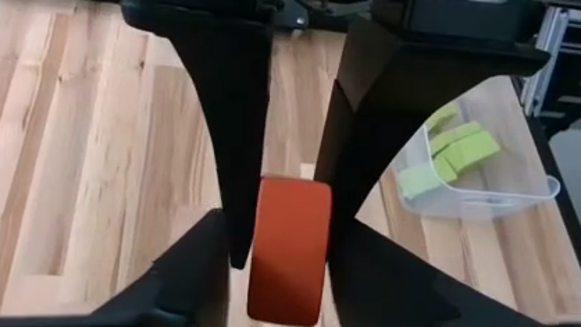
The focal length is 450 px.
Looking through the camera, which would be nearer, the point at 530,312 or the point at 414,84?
the point at 414,84

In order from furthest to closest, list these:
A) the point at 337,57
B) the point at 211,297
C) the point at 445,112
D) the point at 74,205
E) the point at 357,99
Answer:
the point at 337,57, the point at 445,112, the point at 74,205, the point at 357,99, the point at 211,297

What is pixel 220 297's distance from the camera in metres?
0.09

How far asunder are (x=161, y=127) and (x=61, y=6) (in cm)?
20.6

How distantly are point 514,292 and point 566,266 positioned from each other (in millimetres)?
80

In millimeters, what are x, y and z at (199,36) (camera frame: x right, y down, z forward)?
(-18, -24, 85)

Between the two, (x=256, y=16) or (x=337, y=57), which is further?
(x=337, y=57)

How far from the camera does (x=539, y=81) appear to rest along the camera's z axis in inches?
24.28

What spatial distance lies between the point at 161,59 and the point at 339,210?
45.8cm

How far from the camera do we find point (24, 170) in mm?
410

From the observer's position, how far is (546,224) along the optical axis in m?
0.54

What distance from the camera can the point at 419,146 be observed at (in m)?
0.49

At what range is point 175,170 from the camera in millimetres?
454

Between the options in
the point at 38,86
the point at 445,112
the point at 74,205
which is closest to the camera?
the point at 74,205

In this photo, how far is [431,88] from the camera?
3.69 inches

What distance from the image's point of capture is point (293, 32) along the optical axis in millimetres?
588

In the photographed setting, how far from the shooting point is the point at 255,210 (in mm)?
116

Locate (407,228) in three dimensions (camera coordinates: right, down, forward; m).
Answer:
(0.124, 0.069, 0.494)

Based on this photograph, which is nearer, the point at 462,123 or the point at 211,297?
the point at 211,297

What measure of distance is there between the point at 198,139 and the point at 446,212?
28.5 cm

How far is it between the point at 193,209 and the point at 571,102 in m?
0.66

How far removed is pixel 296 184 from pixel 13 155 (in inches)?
16.54

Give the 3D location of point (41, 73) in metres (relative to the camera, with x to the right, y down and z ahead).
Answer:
(-0.271, -0.098, 0.464)
